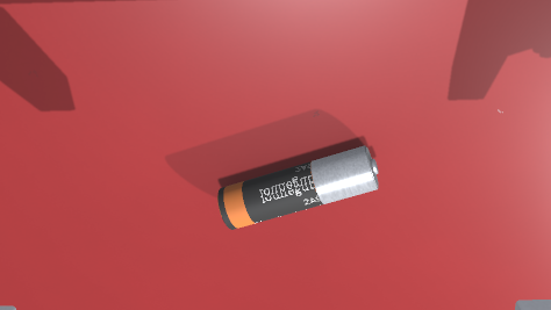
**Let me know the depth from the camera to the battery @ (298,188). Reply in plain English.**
Its depth is about 18.4 centimeters.

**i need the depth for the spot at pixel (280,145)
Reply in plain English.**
It's roughly 19.0 centimeters from the lens.

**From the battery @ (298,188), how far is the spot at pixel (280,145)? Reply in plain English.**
1.6 centimeters or so.

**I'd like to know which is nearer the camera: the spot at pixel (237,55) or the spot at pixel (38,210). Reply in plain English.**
The spot at pixel (237,55) sits closer.

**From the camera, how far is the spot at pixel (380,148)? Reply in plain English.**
Maybe 18.9 centimeters.

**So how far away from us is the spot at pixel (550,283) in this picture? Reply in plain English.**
It's 22.7 centimeters away.

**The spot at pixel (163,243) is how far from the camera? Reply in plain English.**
Its depth is about 21.8 centimeters.

